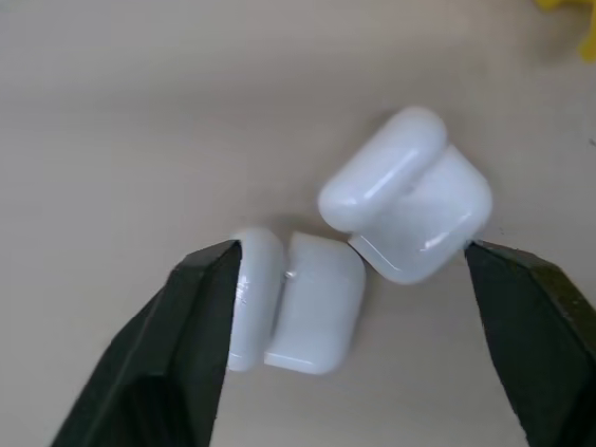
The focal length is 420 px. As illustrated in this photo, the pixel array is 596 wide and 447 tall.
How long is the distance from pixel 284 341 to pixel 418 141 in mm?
76

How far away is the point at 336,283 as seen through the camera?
0.14m

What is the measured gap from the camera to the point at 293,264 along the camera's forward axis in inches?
5.42

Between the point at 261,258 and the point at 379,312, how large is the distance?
48 millimetres

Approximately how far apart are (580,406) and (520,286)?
2.3 centimetres

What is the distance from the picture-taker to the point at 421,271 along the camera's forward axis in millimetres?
131

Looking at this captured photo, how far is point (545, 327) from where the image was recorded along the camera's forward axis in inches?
2.73

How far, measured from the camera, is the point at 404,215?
0.413 feet

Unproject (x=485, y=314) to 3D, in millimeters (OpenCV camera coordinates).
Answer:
(43, 21, 93)

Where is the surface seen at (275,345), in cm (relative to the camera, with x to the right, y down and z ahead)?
(-0.7, 4.0, 13.6)

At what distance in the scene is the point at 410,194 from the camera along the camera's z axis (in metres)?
0.12

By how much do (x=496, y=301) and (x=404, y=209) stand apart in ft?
0.15

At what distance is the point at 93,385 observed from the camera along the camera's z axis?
6.2 cm

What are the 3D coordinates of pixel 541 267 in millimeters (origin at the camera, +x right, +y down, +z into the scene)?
(46, 8, 76)

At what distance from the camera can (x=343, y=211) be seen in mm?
122

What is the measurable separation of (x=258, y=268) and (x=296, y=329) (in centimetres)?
2.4

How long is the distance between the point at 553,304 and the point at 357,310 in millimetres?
77

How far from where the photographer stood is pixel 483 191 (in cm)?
12.5
